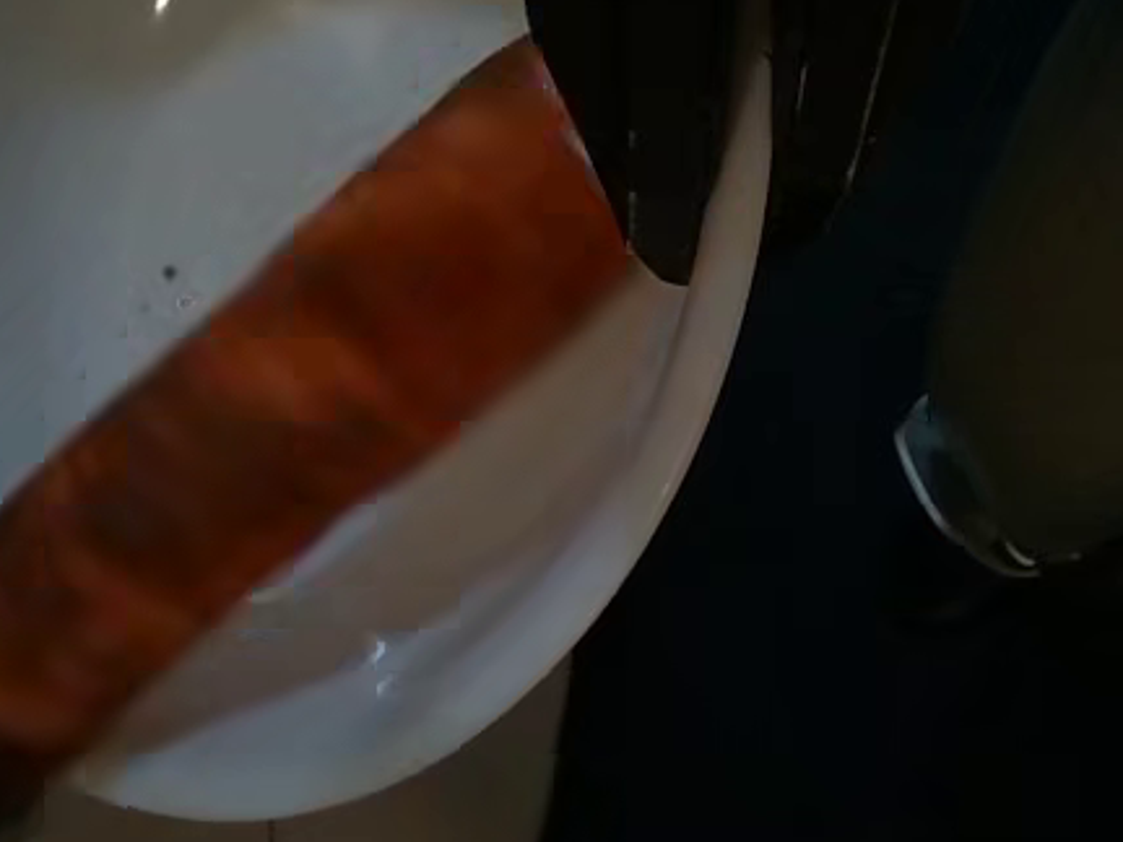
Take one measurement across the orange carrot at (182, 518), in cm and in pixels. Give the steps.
Real size ~ 2.9 cm
Opposite edges: (95, 419), (246, 591)
Size in the image = sqrt((246 - 95)**2 + (591 - 419)**2) = 229 px
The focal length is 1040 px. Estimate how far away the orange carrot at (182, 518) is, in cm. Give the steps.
Distance from the camera = focal length * real size / size in the image = 1040 * 2.9 / 229 = 13.2 cm
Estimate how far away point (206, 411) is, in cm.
12.0
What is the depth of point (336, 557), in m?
0.139
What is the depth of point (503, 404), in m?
0.124
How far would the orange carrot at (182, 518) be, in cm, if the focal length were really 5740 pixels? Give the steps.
Distance from the camera = focal length * real size / size in the image = 5740 * 2.9 / 229 = 72.7 cm
